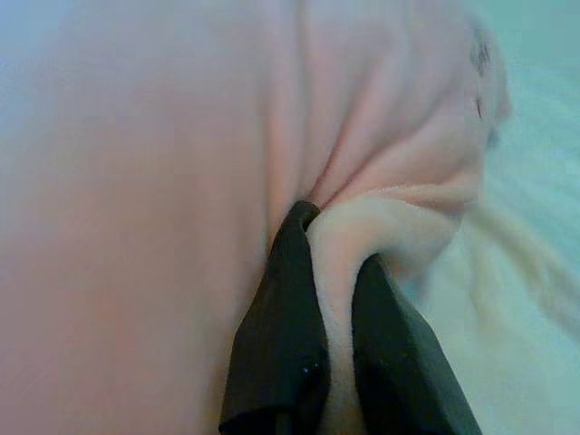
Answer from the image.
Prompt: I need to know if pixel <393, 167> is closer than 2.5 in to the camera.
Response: no

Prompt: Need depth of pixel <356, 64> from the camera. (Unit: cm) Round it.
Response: 11

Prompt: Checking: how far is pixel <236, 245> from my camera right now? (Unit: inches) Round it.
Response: 3

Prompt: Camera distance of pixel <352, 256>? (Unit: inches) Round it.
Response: 3

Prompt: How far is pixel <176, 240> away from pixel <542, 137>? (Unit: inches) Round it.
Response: 12

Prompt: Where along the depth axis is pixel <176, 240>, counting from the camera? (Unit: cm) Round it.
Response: 7

